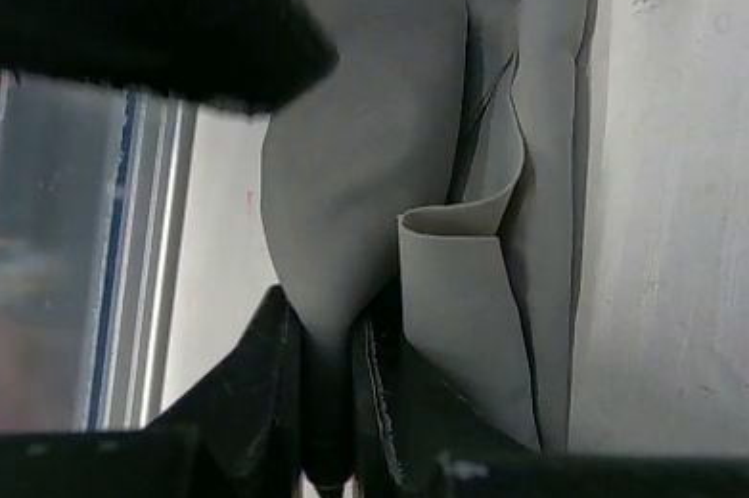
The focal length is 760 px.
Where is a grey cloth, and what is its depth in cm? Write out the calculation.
Position in the image: (401, 171)
Opposite edges: (263, 169), (573, 192)
Span in the image = sqrt((573 - 263)**2 + (192 - 169)**2) = 311 px
Physical span ~ 4.9 cm
Depth = focal length * physical span / span in the image = 760 * 4.9 / 311 = 12.0 cm
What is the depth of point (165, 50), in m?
0.083
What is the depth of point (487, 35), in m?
0.129
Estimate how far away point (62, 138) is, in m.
0.445
